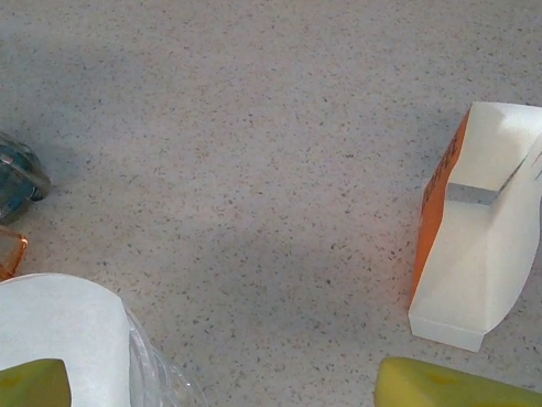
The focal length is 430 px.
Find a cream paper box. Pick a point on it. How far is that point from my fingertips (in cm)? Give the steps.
Where the fingertips would meet: pixel (221, 381), depth ≈ 9.3 cm
Cream paper box: pixel (476, 248), depth ≈ 34.2 cm
Forward = object depth - fingertip depth = 34.2 - 9.3 = 24.9 cm
Right of the fingertips ≈ 20.7 cm
Down from the fingertips ≈ -1.2 cm
Distance = sqrt(forward^2 + right^2 + down^2) = sqrt(24.9^2 + 20.7^2 + (-1.2)^2) = 32.4 cm
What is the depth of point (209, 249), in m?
0.372
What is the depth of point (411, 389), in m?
0.078
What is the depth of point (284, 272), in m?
0.353
